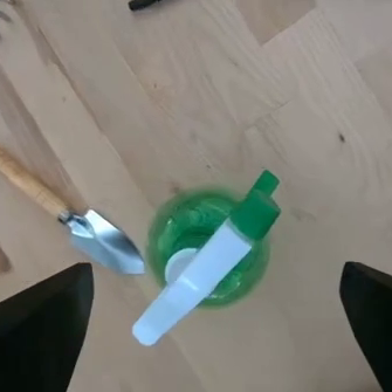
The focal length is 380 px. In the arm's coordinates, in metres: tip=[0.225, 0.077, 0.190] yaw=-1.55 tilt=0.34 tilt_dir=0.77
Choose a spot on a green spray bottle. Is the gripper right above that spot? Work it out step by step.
Green spray bottle: pixel (206, 257)
Spot straight below the gripper: (232, 244)
Error right in the picture ≈ -0.011 m
Error up in the picture ≈ -0.008 m
Picture right, in the arm's axes = (cos(yaw), sin(yaw)) = (cos(-1.55), sin(-1.55)) = (0.021, -1.000)
Picture up, in the arm's axes = (-sin(yaw), cos(yaw)) = (1.000, 0.021)
Move = error right * picture right + error up * picture up = -0.011 * (0.021, -1.000) + (-0.008) * (1.000, 0.021) = (-0.008, 0.011) m
Goal = tip + move = (0.225, 0.077) + (-0.008, 0.011) = (0.217, 0.088) m
Length of the move = sqrt((-0.008)^2 + 0.011^2) = 0.014 m
Lined up (within 0.02 m)? 0.014 < 0.02, so yes
